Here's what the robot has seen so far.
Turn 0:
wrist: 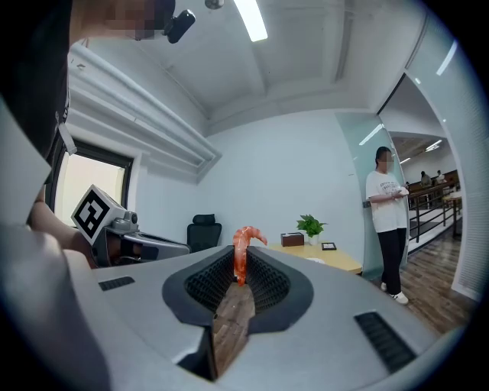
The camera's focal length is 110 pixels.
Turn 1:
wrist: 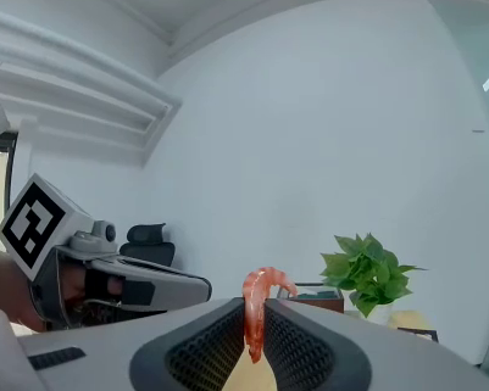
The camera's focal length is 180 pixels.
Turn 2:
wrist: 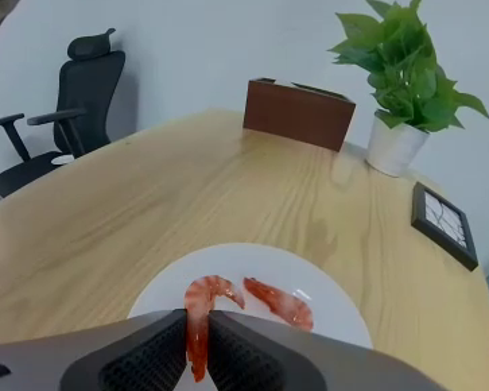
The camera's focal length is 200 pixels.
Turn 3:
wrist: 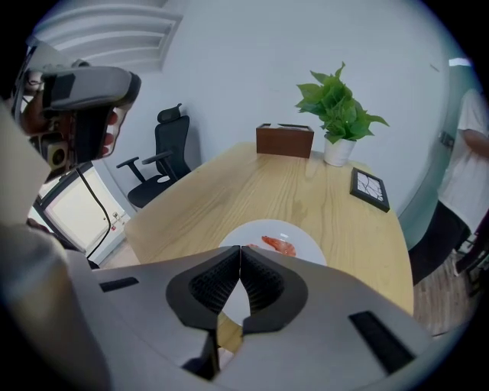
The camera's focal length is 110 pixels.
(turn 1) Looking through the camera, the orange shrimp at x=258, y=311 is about 0.10 m away.
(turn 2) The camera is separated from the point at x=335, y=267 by 0.17 m.
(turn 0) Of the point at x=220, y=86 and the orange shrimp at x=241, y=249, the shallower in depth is the orange shrimp at x=241, y=249.
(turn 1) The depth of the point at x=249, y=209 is 1.03 m.
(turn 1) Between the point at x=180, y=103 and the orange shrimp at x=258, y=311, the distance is 1.64 m.
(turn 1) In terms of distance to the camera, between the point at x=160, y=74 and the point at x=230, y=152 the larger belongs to the point at x=160, y=74.
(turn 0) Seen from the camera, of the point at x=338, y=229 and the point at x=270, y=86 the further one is the point at x=270, y=86.
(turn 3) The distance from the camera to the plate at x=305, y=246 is 0.15 m.
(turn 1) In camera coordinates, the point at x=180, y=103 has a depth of 1.40 m.
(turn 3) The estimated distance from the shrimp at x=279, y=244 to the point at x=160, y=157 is 0.87 m.
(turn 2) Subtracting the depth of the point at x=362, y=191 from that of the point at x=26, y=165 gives 0.47 m.
